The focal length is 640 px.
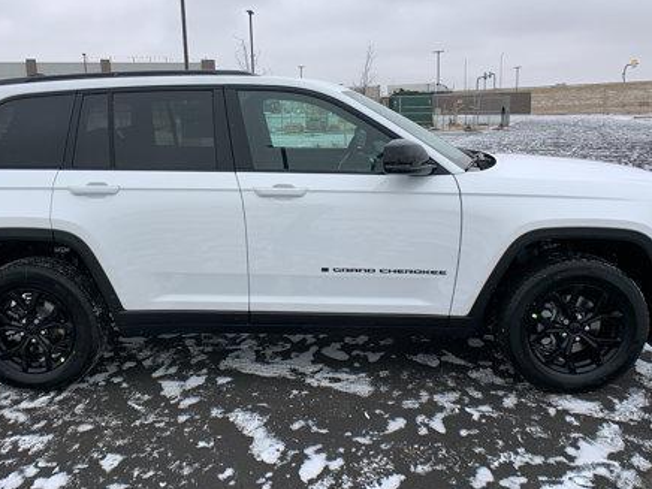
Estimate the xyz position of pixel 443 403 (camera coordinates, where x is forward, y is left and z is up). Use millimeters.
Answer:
(3683, -656, -893)

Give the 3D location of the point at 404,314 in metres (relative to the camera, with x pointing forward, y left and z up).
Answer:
(3.71, -0.44, -0.40)

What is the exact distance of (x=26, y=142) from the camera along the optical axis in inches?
144

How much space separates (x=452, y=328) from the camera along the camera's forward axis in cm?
376

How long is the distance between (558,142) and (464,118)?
2132 centimetres

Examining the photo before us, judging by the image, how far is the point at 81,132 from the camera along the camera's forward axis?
3.66 m

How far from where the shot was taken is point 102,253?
11.8ft

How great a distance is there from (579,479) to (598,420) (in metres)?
0.61

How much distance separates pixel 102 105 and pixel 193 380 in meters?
1.76

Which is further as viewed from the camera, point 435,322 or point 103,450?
point 435,322

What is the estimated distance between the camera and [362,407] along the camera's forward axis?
362 centimetres

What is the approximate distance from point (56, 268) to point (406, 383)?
7.19 feet

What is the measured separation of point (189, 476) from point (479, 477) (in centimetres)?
134

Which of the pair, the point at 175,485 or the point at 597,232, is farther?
the point at 597,232

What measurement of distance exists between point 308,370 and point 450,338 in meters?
1.16

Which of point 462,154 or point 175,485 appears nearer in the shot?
point 175,485

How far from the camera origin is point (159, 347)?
14.6ft

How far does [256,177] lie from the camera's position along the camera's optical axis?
11.7 ft

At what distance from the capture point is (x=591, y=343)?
3772 mm

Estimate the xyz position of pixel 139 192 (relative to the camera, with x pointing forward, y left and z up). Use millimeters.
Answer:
(3544, 1056, 297)

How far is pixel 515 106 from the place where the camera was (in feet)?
234
